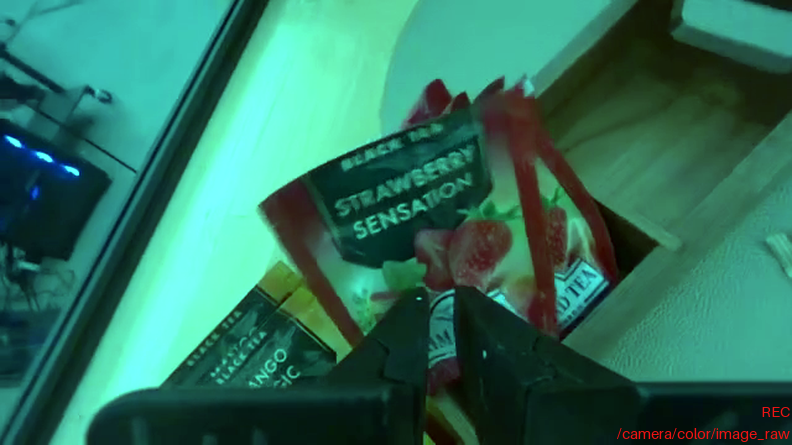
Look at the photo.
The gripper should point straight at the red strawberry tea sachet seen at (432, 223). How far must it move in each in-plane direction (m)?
Move 0.002 m left and 0.020 m up to align with the red strawberry tea sachet seen at (432, 223).
